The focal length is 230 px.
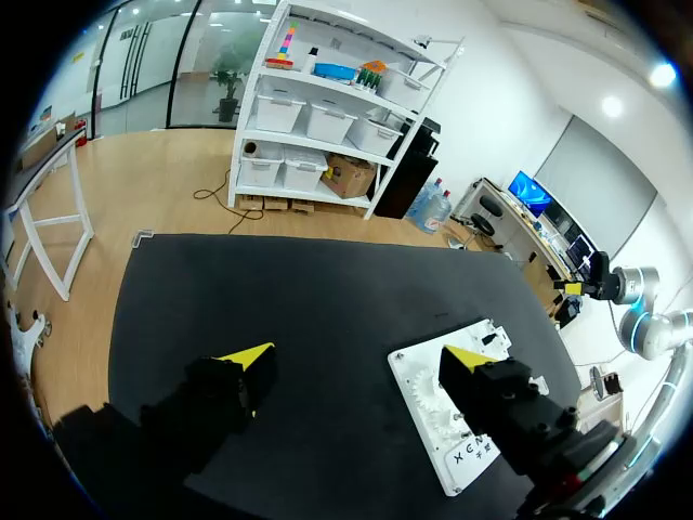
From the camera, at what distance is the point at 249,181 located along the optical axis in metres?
1.316

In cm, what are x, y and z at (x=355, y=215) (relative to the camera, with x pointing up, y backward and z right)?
(41.3, -186.4, -1.1)

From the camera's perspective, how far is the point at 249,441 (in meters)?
0.157

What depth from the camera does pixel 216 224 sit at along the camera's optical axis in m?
1.184

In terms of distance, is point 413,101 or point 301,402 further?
point 413,101

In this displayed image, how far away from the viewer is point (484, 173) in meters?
2.379

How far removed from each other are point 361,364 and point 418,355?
93mm

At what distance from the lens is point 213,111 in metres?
1.940

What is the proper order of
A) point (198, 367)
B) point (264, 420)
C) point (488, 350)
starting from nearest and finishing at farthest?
point (198, 367) < point (264, 420) < point (488, 350)

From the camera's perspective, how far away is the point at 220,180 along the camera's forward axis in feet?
4.761

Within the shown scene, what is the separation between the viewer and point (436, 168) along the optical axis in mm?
2202

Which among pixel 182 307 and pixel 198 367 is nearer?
pixel 198 367

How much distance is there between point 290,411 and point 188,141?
2.658 meters

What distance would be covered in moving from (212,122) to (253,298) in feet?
10.107

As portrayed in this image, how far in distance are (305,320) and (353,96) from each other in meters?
1.808

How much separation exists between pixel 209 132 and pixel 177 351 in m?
2.842

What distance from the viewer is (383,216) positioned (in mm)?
2013

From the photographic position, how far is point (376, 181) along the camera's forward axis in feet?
5.705

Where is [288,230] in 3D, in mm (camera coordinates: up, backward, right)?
(225, -1425, -444)

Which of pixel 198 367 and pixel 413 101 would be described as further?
pixel 413 101

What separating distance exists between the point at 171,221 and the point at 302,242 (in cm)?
124.5

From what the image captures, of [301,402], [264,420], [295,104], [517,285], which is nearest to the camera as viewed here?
[264,420]

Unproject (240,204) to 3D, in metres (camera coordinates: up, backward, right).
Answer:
(0.415, -1.381, -0.795)
